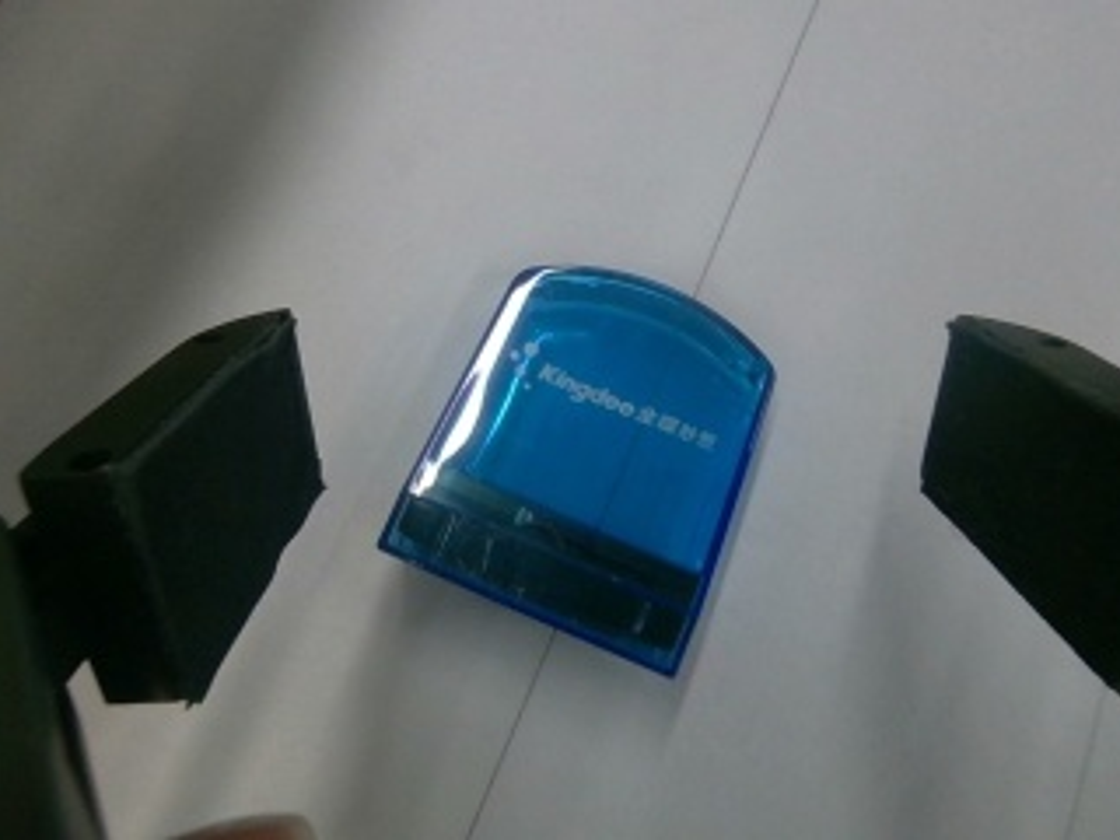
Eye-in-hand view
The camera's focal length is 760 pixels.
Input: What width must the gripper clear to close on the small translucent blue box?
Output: approximately 4.8cm
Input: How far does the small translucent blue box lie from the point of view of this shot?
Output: approximately 12.1cm
